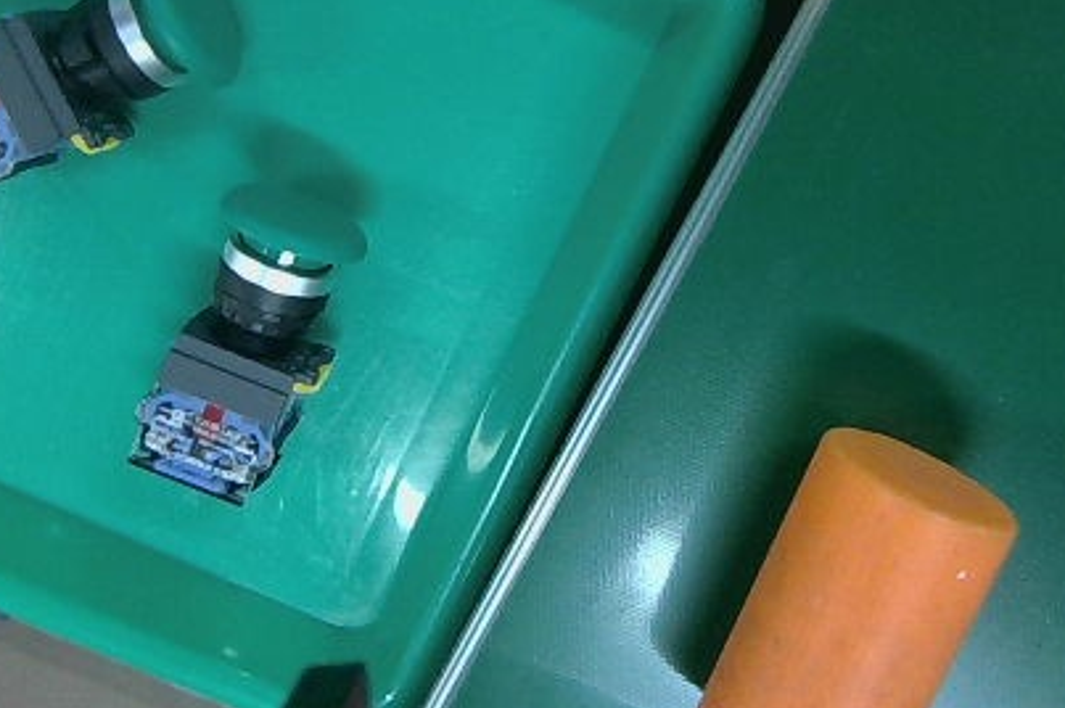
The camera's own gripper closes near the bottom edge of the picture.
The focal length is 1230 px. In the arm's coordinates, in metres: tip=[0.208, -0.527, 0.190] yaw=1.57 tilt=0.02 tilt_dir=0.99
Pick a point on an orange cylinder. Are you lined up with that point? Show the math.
Orange cylinder: pixel (870, 587)
Going straight down, the gripper lands at: (688, 429)
Error right in the image ~ 0.036 m
Error up in the image ~ -0.027 m
Image right, in the arm's axes = (cos(yaw), sin(yaw)) = (cos(1.57), sin(1.57)) = (0.001, 1.000)
Image up, in the arm's axes = (-sin(yaw), cos(yaw)) = (-1.000, 0.001)
Move = error right * image right + error up * image up = 0.036 * (0.001, 1.000) + (-0.027) * (-1.000, 0.001) = (0.027, 0.036) m
New position = tip + move = (0.208, -0.527) + (0.027, 0.036) = (0.235, -0.491) m
Distance to move = sqrt(0.027**2 + 0.036**2) = 0.045 m
Lined up (within 0.02 m)? 0.045 >= 0.02, so no
